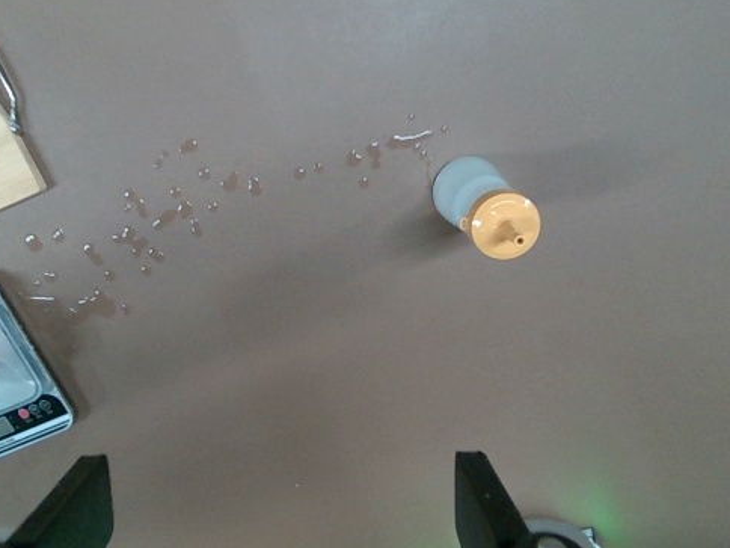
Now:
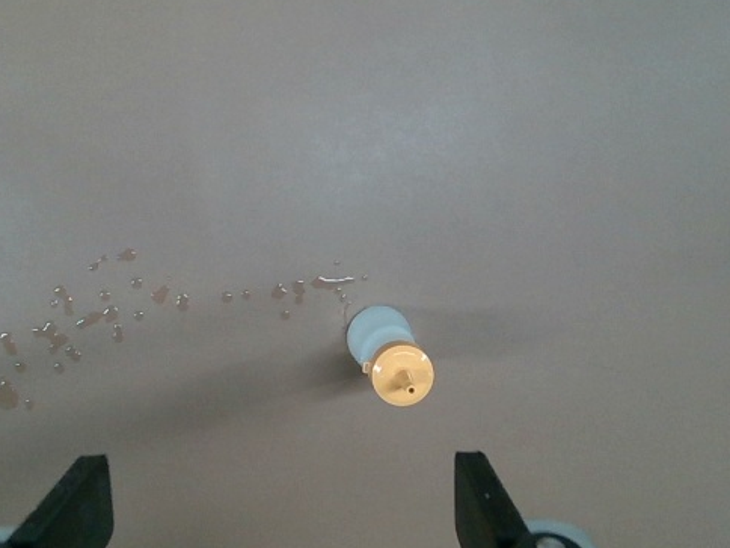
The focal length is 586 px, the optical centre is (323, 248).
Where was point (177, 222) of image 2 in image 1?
[233, 102]
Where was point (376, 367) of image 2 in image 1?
[475, 222]
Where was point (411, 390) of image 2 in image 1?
[519, 240]
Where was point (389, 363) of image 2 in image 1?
[489, 215]
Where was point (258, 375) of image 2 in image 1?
[345, 249]
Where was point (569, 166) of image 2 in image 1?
out of view
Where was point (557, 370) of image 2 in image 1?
[670, 198]
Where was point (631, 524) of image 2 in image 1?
out of view
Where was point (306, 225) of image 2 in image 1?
[372, 81]
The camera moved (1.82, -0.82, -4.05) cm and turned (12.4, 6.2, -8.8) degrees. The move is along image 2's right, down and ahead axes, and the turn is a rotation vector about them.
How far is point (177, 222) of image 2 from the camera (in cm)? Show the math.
In image 1: (233, 102)
Lens distortion: small
Without the rotation = (233, 102) rotated by (-12.4, -6.2, 8.8) degrees = (184, 213)
Shift in y = 213 - 222 = -9 px, too small to triangulate
Depth ≈ 63.7 cm
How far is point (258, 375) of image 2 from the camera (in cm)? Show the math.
In image 1: (345, 249)
Lens distortion: small
Without the rotation = (345, 249) rotated by (-12.4, -6.2, 8.8) degrees = (271, 376)
Shift in x = 271 - 258 = 13 px
Pixels from centre = 271 - 323 = -52 px
Depth = (focal length * move right - pixels from centre * move ahead) / shift = (586 * 1.82 - (-52) * (-4.05)) / 13 = (1066.52 - 210.6) / 13 = 855.92 / 13 = 65.8 cm
